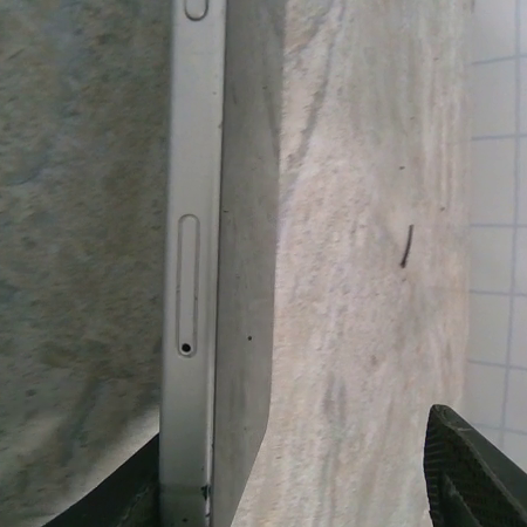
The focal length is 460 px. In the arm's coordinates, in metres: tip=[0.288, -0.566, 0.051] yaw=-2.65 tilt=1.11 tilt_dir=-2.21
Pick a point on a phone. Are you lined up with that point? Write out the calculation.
Phone: pixel (227, 32)
Where the gripper would land, going straight down: (185, 400)
Gap right in the picture ≈ -0.030 m (measured parallel to the ground, though from here the point appears right of the landing spot)
Gap up in the picture ≈ 0.068 m
Picture right, in the arm's axes = (cos(yaw), sin(yaw)) = (cos(-2.65), sin(-2.65)) = (-0.882, -0.472)
Picture up, in the arm's axes = (-sin(yaw), cos(yaw)) = (0.472, -0.882)
Move = gap right · picture right + gap up · picture up = -0.030 · (-0.882, -0.472) + 0.068 · (0.472, -0.882) = (0.059, -0.046) m
Goal = tip + move = (0.288, -0.566) + (0.059, -0.046) = (0.347, -0.612) m
Distance to move = √(0.059² + (-0.046)²) = 0.075 m
Lined up (within 0.02 m)? 0.075 ≥ 0.02, so no
